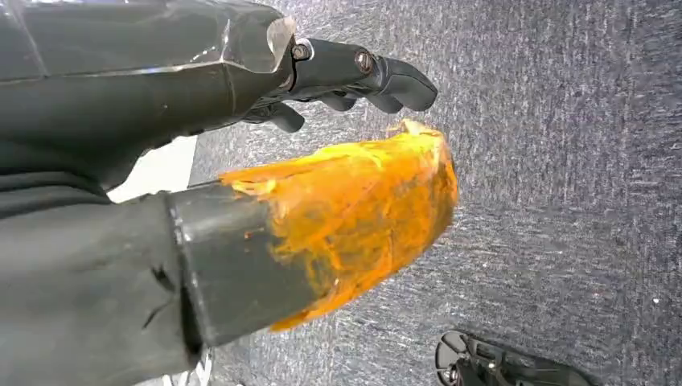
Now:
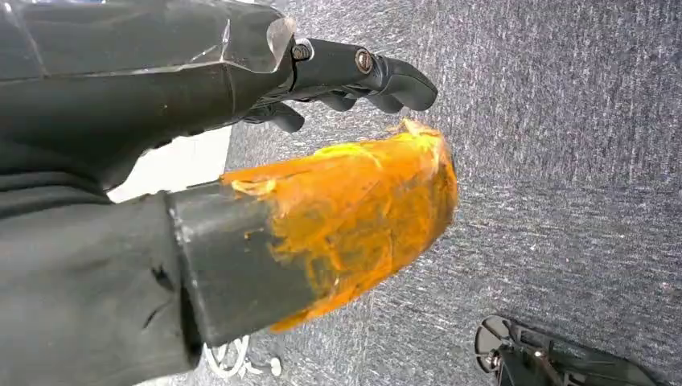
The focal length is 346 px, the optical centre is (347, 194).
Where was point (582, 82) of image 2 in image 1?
[522, 113]
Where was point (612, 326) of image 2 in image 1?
[555, 335]
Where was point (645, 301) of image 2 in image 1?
[581, 311]
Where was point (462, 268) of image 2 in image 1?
[422, 286]
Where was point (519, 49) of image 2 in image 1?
[468, 81]
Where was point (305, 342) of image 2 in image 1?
[270, 366]
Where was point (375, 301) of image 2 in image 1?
[340, 321]
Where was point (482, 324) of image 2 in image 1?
[441, 339]
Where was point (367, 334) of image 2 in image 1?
[333, 354]
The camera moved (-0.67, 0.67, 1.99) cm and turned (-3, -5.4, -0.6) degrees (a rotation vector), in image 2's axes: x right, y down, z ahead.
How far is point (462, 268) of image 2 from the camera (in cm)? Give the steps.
Match in image 1: (422, 286)
Lens distortion: small
Corrected for the turn = (422, 286) rotated by (3, 5.4, 0.6) degrees = (455, 270)
Shift in x = 455 − 462 = -7 px, too small to triangulate
Estimated depth ≈ 56.7 cm
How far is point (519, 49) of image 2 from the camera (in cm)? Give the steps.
Match in image 1: (468, 81)
Lens distortion: small
Corrected for the turn = (468, 81) rotated by (3, 5.4, 0.6) degrees = (510, 57)
Shift in x = 510 − 519 = -9 px, too small to triangulate
Estimated depth ≈ 53.6 cm
